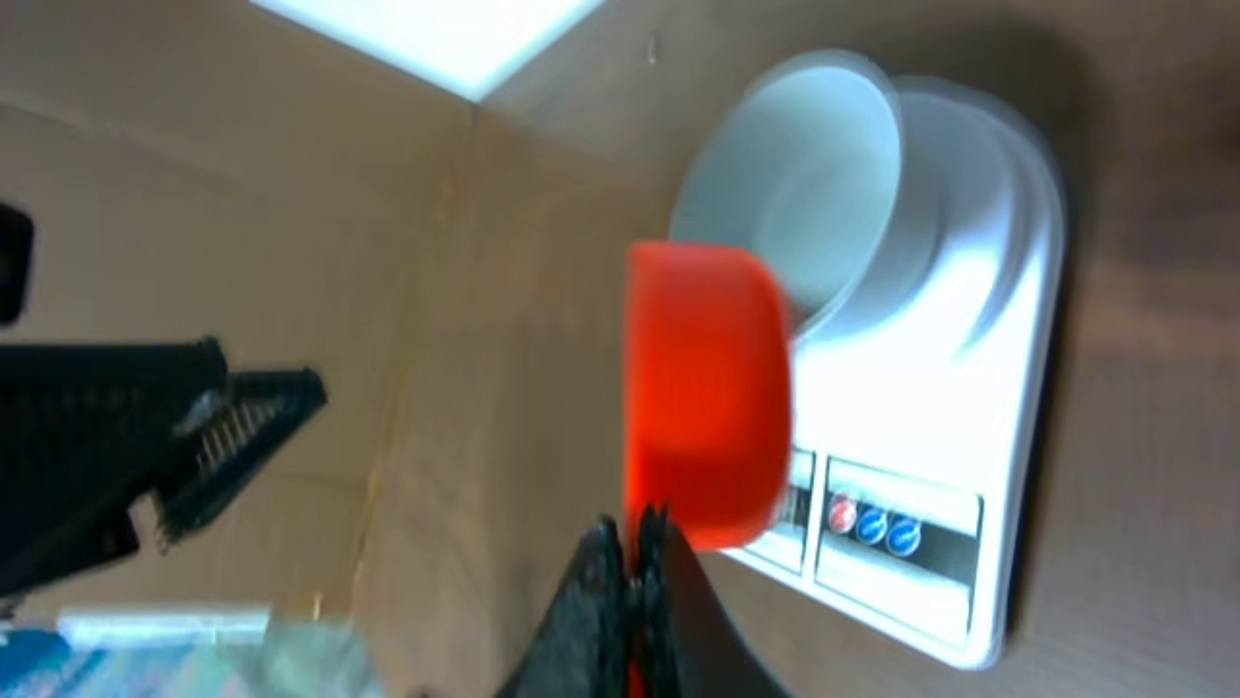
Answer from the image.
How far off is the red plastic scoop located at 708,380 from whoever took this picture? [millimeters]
106

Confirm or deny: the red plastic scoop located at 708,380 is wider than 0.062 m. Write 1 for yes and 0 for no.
0

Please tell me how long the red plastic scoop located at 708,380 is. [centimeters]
5.5

